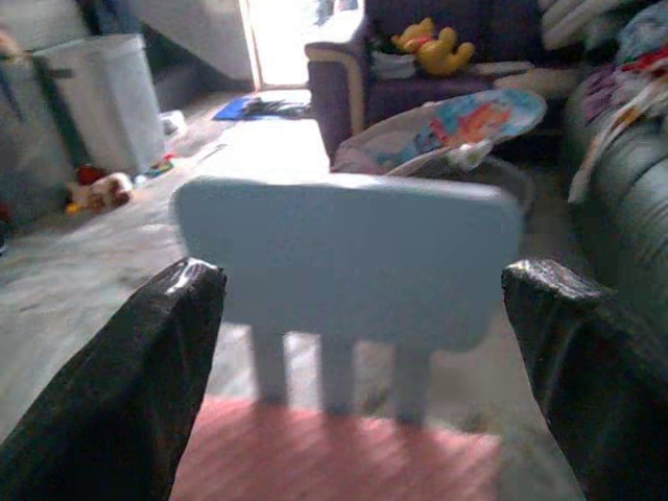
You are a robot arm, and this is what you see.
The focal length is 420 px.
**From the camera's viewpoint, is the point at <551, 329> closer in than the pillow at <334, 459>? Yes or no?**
Yes.

